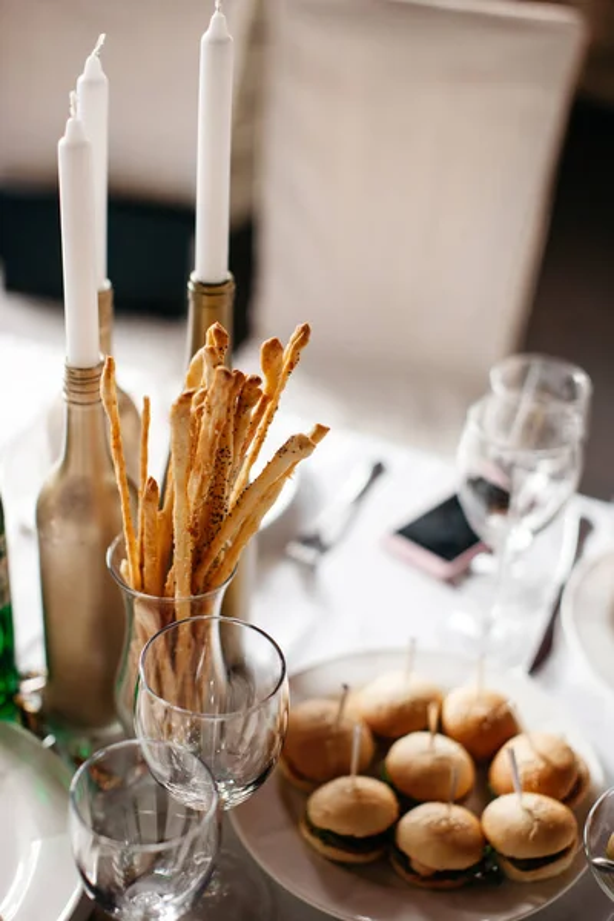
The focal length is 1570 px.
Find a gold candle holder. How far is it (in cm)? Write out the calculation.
Pixel: (80, 564)
Edge pixels: (80, 370), (80, 729)
Size in the image = 729 - 370 = 359 px
Physical size: about 26.9 cm
Distance from the camera = focal length * physical size / size in the image = 1570 * 26.9 / 359 = 117.6 cm
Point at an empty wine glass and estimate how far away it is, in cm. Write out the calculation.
Pixel: (215, 723)
Edge pixels: (203, 619), (240, 917)
Size in the image = sqrt((240 - 203)^2 + (917 - 619)^2) = 300 px
Physical size: about 20.6 cm
Distance from the camera = focal length * physical size / size in the image = 1570 * 20.6 / 300 = 107.8 cm
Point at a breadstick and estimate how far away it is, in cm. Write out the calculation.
Pixel: (118, 468)
Edge pixels: (106, 358), (137, 588)
Size in the image = sqrt((137 - 106)^2 + (588 - 358)^2) = 232 px
Physical size: about 15.2 cm
Distance from the camera = focal length * physical size / size in the image = 1570 * 15.2 / 232 = 102.9 cm
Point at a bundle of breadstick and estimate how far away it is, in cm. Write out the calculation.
Pixel: (206, 472)
Edge pixels: (154, 594), (304, 324)
Size in the image = sqrt((304 - 154)^2 + (594 - 324)^2) = 309 px
Physical size: about 20.7 cm
Distance from the camera = focal length * physical size / size in the image = 1570 * 20.7 / 309 = 105.2 cm
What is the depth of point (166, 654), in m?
1.076
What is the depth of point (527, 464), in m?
1.417
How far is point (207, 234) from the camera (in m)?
1.181
